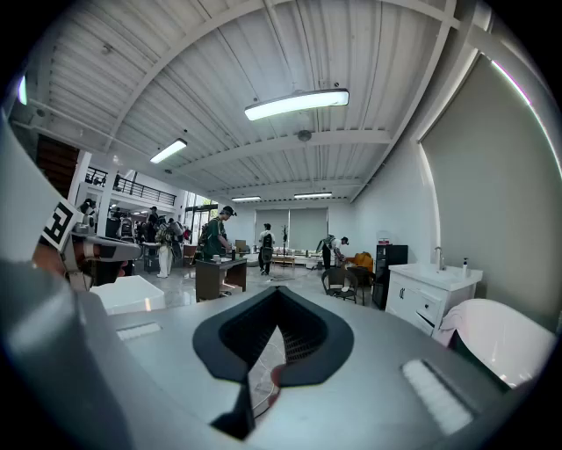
- Please tell me the depth of pixel 250,197 as seen from the camera. (in centimeters)
= 448
- How far is pixel 344,168 from me, looking through this camera? (in centimeters)
= 301
- Give me the depth of pixel 203,143. (in centimeters)
= 221
- Check whether the distance from the camera to pixel 192,276 exceeds 100 cm. Return a boolean.
= true
